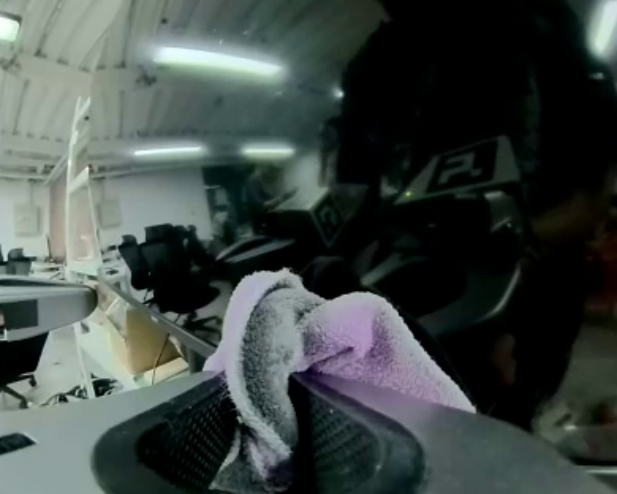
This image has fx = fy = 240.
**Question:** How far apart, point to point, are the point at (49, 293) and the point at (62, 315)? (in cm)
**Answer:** 2.1 centimetres.

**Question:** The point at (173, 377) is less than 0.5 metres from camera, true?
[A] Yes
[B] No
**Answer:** B

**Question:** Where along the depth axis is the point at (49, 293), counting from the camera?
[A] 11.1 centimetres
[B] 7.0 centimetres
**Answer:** A

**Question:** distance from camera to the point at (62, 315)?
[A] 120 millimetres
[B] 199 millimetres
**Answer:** A

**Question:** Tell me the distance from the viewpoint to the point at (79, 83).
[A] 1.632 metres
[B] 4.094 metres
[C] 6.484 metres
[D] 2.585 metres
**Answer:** A

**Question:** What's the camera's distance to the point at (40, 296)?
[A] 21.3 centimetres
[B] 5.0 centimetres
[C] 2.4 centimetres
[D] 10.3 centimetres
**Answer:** D

